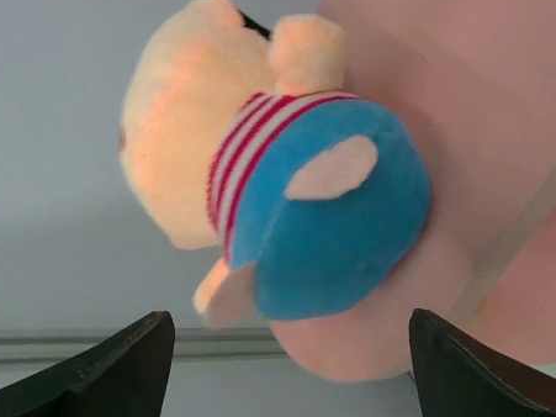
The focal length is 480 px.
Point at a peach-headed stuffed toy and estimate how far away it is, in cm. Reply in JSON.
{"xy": [250, 156], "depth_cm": 17.0}
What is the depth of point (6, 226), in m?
0.418
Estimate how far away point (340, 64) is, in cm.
17.4
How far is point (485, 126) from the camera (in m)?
0.175
